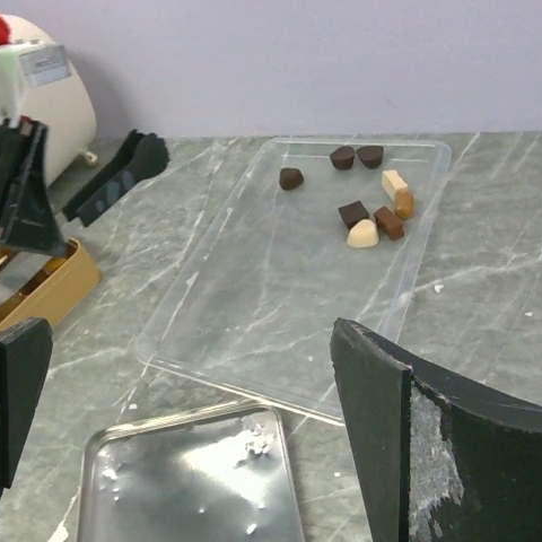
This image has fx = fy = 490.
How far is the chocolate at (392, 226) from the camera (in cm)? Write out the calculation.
Real size ≈ 3.8 cm
Opposite edges: (377, 211), (402, 236)
Apparent size = √((402 - 377)² + (236 - 211)²) = 35 px
Distance from the camera = focal length × real size / apparent size = 490 × 3.8 / 35 = 53.2 cm
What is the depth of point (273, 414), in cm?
42.9
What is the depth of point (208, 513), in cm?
39.0
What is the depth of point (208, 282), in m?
0.565
